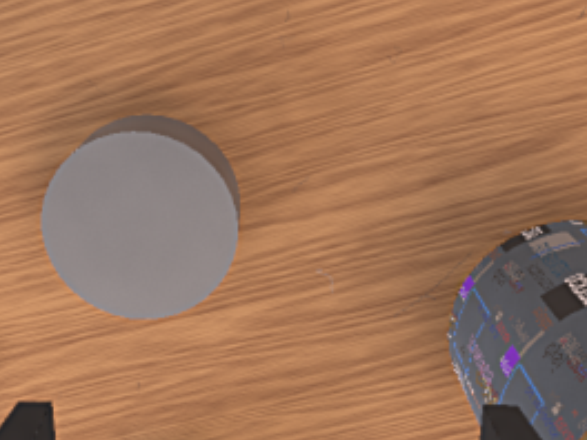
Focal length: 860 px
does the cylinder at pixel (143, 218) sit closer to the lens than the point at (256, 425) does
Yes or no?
Yes

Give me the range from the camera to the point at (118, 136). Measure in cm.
24.0 centimeters, roughly.

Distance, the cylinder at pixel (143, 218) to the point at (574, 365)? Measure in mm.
Straight line: 122 millimeters.

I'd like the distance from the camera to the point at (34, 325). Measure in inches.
It's 11.2 inches away.

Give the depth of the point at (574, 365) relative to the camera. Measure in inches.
Roughly 7.9 inches from the viewpoint.

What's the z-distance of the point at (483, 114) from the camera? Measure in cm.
26.8 centimeters, roughly.

